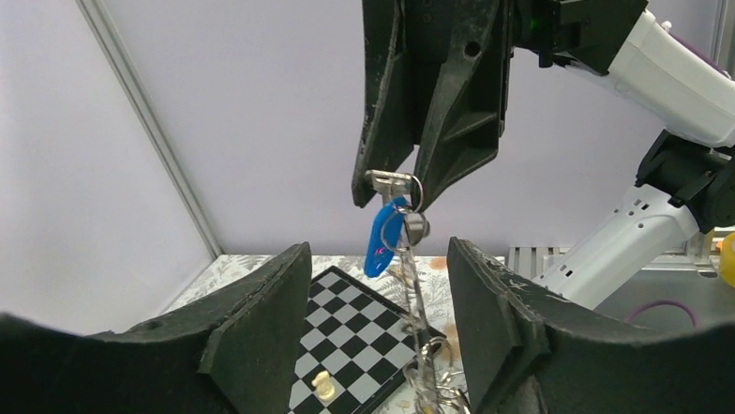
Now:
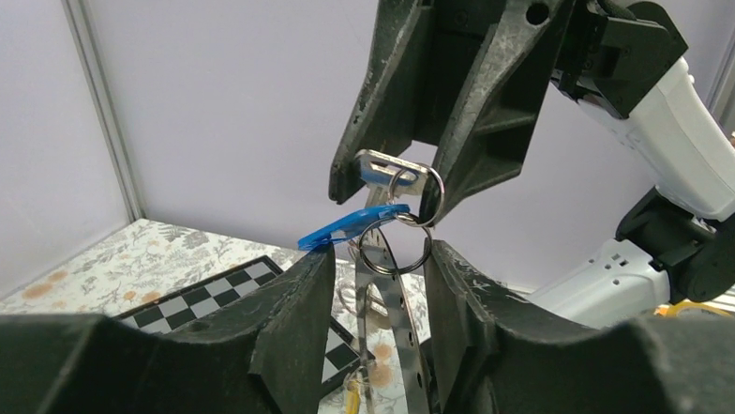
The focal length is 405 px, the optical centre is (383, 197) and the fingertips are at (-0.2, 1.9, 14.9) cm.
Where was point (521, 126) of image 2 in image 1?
[485, 124]
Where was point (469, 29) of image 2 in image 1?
[436, 59]
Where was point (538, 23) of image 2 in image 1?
[474, 55]
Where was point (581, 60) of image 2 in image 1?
[550, 39]
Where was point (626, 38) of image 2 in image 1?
[583, 12]
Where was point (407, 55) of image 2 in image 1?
[390, 95]
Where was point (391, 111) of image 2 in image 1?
[386, 137]
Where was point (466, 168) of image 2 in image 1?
[445, 165]
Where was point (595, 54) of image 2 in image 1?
[560, 33]
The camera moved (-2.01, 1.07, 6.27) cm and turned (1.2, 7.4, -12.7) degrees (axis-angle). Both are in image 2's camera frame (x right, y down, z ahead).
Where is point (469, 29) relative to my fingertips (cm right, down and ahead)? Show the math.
Match in image 1: (436, 59)
Lens distortion: small
With the camera's turn undone = (436, 59) rotated by (-1.2, -7.4, 12.7) degrees = (411, 79)
Shift in x = 411 − 469 = -58 px
Pixels from centre = 411 − 383 = 28 px
Depth = (focal length × move right − pixels from centre × move ahead) ÷ shift = (405 × (-2.01) − 28 × 6.27) ÷ (-58) = (-814.05 − 175.56) ÷ (-58) = -989.61 ÷ (-58) = 17.1 cm
Right of the camera = (x − centre x) × depth ÷ focal length = (469 − 383) × 17.1 ÷ 405 = 3.6 cm
Down from the camera = (y − centre y) × depth ÷ focal length = (29 − 197) × 17.1 ÷ 405 = -7.1 cm
Offset = (right, down, depth) − fingertips = (3.6, -7.1, 17.1) − (-0.2, 1.9, 14.9) = (3.8, -9.0, 2.2) cm
Between the fingers? no
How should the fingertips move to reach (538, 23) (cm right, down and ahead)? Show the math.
Match in image 1: (474, 55)
Lens distortion: small
With the camera's turn undone = (474, 55) rotated by (-1.2, -7.4, 12.7) degrees = (447, 85)
Shift in x = 447 − 538 = -91 px
Pixels from centre = 447 − 383 = 64 px
Depth = (focal length × move right − pixels from centre × move ahead) ÷ shift = (405 × (-2.01) − 64 × 6.27) ÷ (-91) = (-814.05 − 401.28) ÷ (-91) = -1215.33 ÷ (-91) = 13.4 cm
Right of the camera = (x − centre x) × depth ÷ focal length = (538 − 383) × 13.4 ÷ 405 = 5.1 cm
Down from the camera = (y − centre y) × depth ÷ focal length = (23 − 197) × 13.4 ÷ 405 = -5.8 cm
Offset = (right, down, depth) − fingertips = (5.1, -5.8, 13.4) − (-0.2, 1.9, 14.9) = (5.3, -7.7, -1.5) cm
Between the fingers? no
